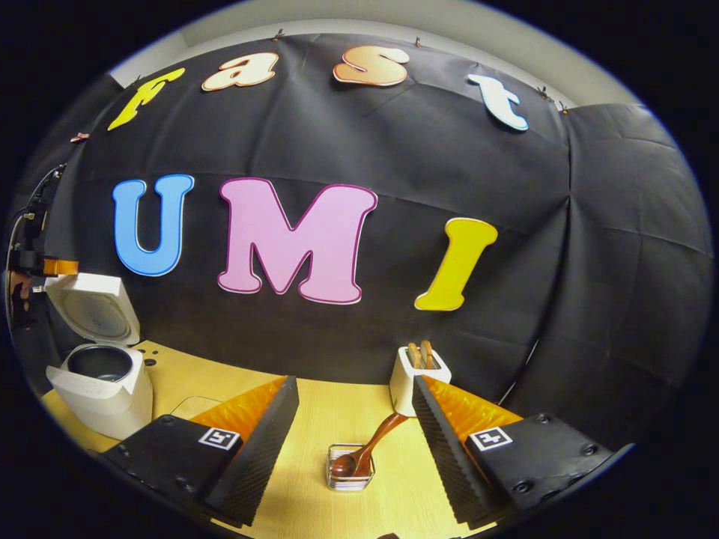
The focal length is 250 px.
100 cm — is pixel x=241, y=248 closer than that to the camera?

yep

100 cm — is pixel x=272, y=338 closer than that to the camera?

yep

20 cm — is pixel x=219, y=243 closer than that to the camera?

nope

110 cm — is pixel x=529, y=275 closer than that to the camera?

yep

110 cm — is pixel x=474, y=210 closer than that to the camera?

yep

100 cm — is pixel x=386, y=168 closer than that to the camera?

yep

